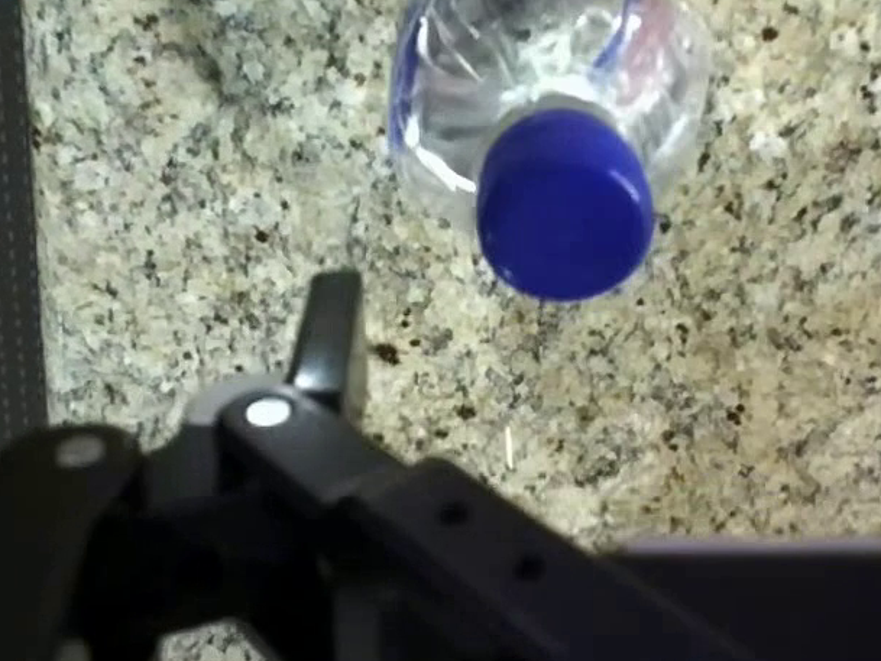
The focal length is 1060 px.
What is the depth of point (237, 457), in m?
0.111
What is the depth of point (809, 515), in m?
0.447
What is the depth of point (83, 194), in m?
0.379
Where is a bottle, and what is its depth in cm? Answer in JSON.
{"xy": [553, 67], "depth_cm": 20.0}
